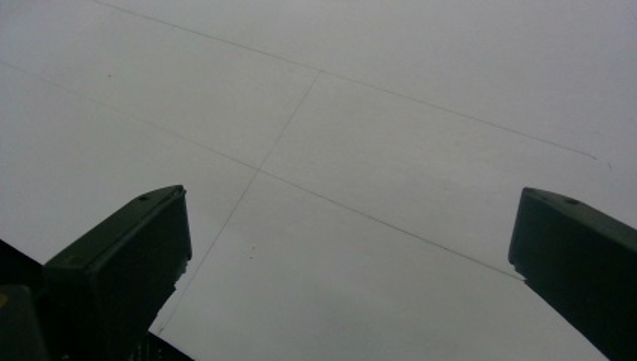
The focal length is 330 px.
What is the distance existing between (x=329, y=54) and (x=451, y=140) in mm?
113

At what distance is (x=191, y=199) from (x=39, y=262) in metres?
0.096

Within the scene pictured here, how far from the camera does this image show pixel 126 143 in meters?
0.231

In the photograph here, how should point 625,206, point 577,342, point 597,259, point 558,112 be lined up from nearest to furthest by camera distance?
point 597,259 → point 577,342 → point 625,206 → point 558,112

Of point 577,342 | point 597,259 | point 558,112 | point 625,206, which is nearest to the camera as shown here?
point 597,259

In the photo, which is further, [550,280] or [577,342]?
[577,342]

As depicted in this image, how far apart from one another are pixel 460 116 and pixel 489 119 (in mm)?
19

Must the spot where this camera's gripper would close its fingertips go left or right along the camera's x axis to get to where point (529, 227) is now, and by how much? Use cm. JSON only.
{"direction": "right", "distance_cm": 4.6}

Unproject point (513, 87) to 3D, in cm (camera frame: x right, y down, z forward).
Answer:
(13.8, -6.6, 22.9)

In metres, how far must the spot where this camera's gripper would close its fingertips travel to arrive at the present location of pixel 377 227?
0.085

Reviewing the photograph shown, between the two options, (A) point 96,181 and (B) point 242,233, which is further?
(A) point 96,181

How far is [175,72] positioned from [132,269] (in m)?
0.227

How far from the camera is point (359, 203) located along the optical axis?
0.650ft

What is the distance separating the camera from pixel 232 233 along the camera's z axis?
0.641ft

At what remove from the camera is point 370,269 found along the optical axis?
181 mm

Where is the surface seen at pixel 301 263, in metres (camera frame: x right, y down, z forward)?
(-0.009, 0.047, 0.185)

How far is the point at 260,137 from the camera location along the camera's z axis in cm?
22.4

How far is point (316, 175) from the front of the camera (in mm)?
209

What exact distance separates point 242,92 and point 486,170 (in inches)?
6.93

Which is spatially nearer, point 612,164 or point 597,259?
point 597,259

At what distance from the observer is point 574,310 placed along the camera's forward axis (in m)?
0.071

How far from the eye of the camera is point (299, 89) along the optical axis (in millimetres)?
240

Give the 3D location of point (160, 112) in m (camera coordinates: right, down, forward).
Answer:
(-0.116, -0.051, 0.241)

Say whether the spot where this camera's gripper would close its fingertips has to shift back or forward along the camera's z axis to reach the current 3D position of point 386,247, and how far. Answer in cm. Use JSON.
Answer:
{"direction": "forward", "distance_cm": 7.3}

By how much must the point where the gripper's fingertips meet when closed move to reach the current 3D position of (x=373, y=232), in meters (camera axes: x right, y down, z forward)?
(0.024, 0.021, 0.078)

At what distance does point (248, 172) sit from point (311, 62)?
102mm

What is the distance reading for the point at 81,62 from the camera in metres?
0.271
